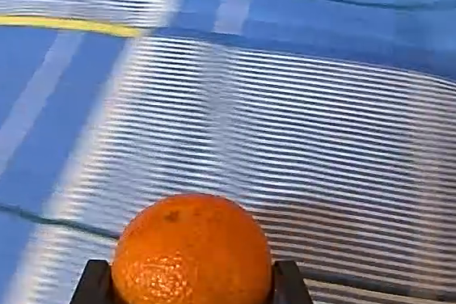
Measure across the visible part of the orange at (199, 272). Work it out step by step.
True size ≈ 3.7 cm
Endpoints: (111, 272), (270, 272)
Size in pixels = 270 - 111 = 159 px
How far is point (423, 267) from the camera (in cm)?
15.4
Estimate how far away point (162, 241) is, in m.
0.11
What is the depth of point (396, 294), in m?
0.15
